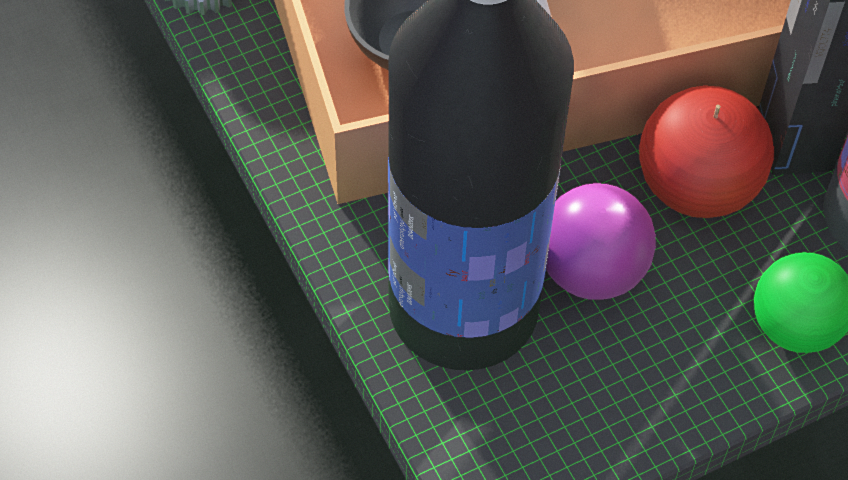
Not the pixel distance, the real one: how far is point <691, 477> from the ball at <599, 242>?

14.4 cm

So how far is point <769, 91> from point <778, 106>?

2.1 cm

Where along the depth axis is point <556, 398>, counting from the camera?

102.1 cm

